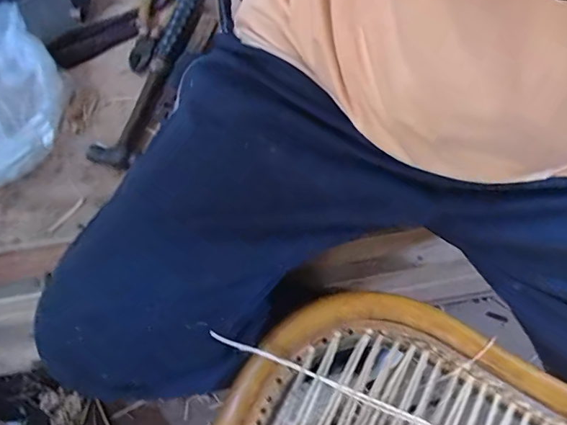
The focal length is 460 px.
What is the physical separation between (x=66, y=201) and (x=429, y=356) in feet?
1.157

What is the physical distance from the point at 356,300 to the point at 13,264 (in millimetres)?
314

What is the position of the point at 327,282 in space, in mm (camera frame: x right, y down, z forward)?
(51, 81, 536)

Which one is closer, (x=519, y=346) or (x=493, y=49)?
(x=493, y=49)

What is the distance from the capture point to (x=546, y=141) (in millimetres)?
280

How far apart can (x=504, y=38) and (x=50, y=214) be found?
0.379 metres

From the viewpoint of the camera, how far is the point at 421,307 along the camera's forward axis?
406 mm

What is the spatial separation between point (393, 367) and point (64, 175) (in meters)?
0.351

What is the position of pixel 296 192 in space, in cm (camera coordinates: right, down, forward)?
(0.9, -1.5, 34.0)

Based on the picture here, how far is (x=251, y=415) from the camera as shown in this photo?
0.404m

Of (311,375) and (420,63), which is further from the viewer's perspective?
(311,375)

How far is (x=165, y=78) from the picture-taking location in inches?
19.33

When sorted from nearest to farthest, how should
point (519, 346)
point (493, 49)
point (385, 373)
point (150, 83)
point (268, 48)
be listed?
point (493, 49), point (268, 48), point (385, 373), point (150, 83), point (519, 346)

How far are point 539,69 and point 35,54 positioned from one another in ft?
1.448

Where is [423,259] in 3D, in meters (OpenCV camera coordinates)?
(0.170, 0.058, 0.568)

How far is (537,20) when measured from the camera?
23.9 cm

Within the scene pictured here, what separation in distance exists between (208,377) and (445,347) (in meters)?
0.201

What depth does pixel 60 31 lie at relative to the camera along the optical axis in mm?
512

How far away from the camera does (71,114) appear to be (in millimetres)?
465

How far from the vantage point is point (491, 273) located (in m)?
0.418

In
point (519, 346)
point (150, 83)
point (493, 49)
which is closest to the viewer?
point (493, 49)

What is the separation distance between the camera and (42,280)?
43.8cm

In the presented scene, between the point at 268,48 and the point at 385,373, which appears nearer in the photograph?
the point at 268,48
